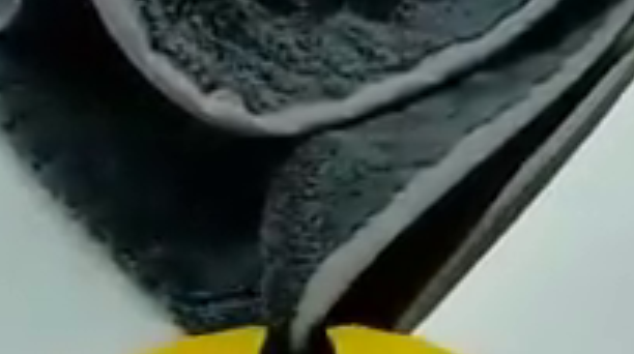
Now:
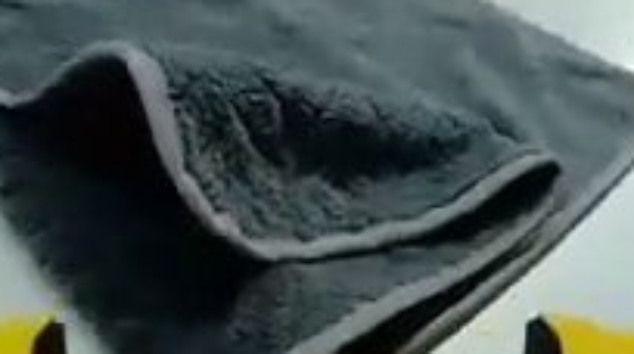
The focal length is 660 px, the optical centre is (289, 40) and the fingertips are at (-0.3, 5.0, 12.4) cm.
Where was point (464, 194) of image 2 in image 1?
out of view
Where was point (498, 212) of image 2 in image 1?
[584, 8]
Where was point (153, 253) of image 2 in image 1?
[162, 159]
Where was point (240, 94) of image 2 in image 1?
out of view
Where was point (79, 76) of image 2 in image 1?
out of view
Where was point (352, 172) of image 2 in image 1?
out of view
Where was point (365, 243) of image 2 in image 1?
[423, 82]
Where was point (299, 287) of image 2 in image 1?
[334, 167]
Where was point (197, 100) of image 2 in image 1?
out of view
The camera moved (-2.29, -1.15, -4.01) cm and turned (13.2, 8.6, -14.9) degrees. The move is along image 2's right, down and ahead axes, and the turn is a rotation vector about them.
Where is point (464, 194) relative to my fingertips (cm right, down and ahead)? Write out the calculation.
Same point in image 1: out of view, so can't triangulate
Depth by eye ≈ 22.3 cm
Right of the camera ≈ 6.2 cm
Down from the camera ≈ 5.4 cm
From the fingertips = (right, down, depth) - fingertips = (6.2, 5.4, 22.3) - (-0.3, 5.0, 12.4) = (6.5, 0.4, 9.9) cm
Would closing now pinch that exact spot? no
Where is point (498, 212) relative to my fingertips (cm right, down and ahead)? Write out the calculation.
Same point in image 1: (584, 8)
Lens distortion: too large to triangulate
Depth by eye ≈ 23.5 cm
Right of the camera ≈ 7.9 cm
Down from the camera ≈ 6.5 cm
From the fingertips = (right, down, depth) - fingertips = (7.9, 6.5, 23.5) - (-0.3, 5.0, 12.4) = (8.2, 1.5, 11.1) cm
Would closing now pinch that exact spot? no
